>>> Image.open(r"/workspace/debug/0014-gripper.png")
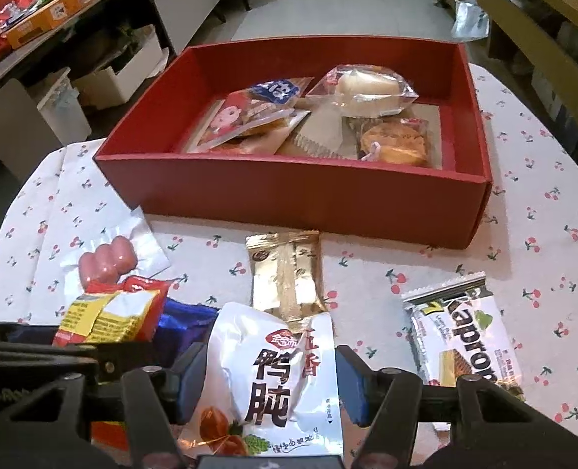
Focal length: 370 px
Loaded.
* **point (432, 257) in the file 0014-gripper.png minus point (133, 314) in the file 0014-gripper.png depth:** 2.7 in
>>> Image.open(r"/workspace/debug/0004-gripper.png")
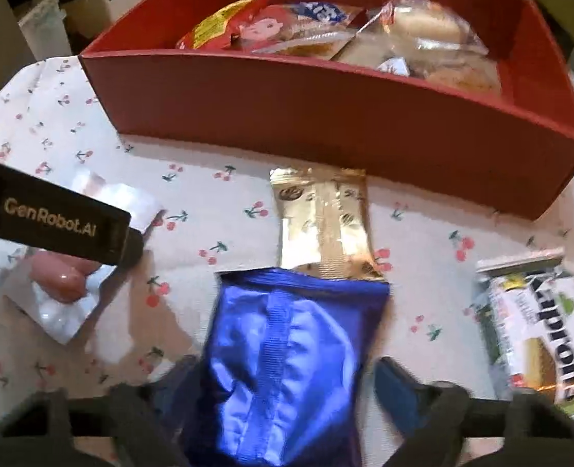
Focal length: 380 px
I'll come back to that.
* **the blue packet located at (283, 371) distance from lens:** 5.2 in
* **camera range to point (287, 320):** 5.6 in
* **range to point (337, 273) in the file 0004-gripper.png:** 6.8 in
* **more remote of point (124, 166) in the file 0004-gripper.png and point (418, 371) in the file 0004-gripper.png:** point (124, 166) in the file 0004-gripper.png
